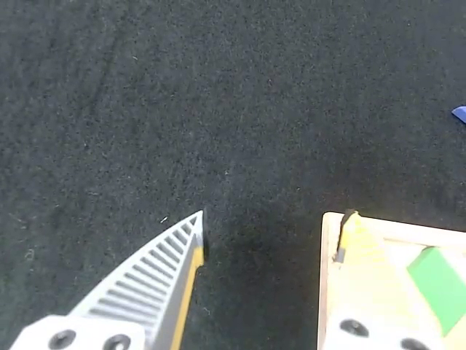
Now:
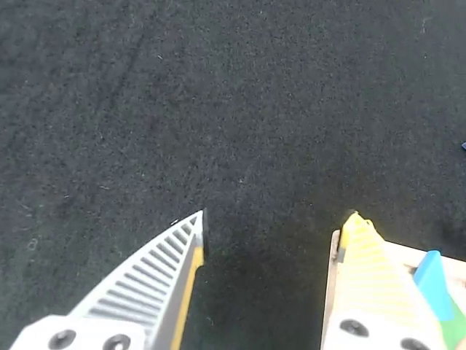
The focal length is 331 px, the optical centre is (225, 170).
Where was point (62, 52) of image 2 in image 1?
[38, 65]
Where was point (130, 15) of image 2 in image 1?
[102, 19]
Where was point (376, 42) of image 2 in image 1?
[356, 15]
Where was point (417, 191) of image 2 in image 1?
[407, 164]
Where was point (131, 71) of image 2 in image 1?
[107, 76]
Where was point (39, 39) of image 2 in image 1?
[15, 55]
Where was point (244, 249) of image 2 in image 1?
[234, 239]
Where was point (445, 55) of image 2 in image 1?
[429, 20]
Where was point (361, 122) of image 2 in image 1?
[345, 100]
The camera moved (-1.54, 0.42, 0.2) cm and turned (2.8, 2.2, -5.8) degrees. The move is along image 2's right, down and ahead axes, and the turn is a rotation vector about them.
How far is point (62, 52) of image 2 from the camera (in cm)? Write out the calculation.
In image 1: (38, 65)
Lens distortion: small
Without the rotation = (38, 65) rotated by (-2.8, -2.2, 5.8) degrees = (35, 61)
Parallax in x = 35 - 62 = -27 px
Pixels from centre = 35 - 225 = -190 px
Depth = (focal length · move right - pixels from centre · move ahead) / parallax = (331 · (-1.54) - (-190) · 0.2) / (-27) = (-509.74 - (-38)) / (-27) = -471.74 / (-27) = 17.5 cm
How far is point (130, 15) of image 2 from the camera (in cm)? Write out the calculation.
In image 1: (102, 19)
Lens distortion: small
Without the rotation = (102, 19) rotated by (-2.8, -2.2, 5.8) degrees = (105, 24)
Parallax in x = 105 - 130 = -25 px
Pixels from centre = 105 - 225 = -120 px
Depth = (focal length · move right - pixels from centre · move ahead) / parallax = (331 · (-1.54) - (-120) · 0.2) / (-25) = (-509.74 - (-24)) / (-25) = -485.74 / (-25) = 19.4 cm
